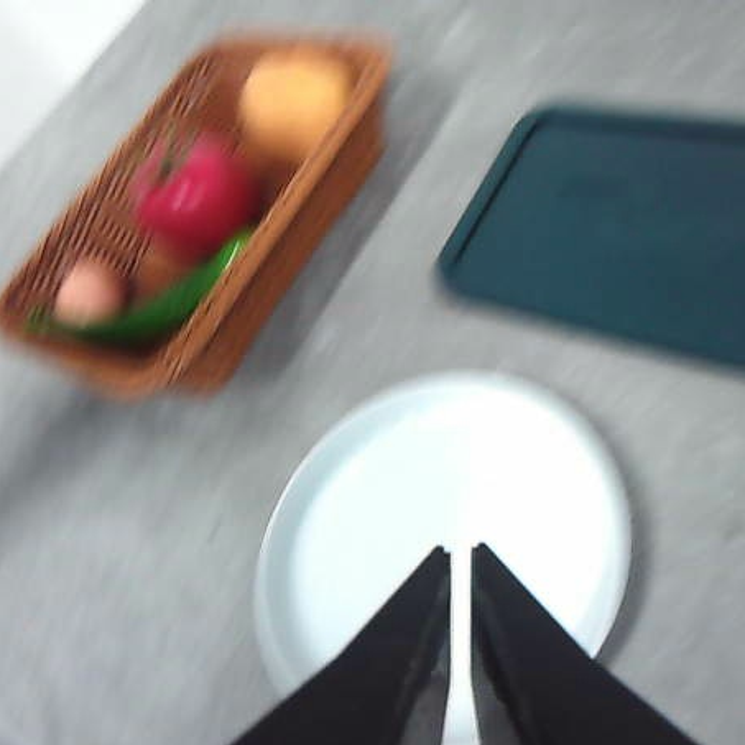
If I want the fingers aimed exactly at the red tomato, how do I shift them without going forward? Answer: 17.0cm to the left, 1.5cm up
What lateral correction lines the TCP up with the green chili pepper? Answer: 19.3cm to the left
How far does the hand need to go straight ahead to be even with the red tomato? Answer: 39.8cm
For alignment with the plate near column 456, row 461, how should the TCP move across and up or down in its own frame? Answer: 0.1cm to the left, 10.2cm down
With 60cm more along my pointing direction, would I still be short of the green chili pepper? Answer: no
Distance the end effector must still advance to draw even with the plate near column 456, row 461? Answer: 24.4cm
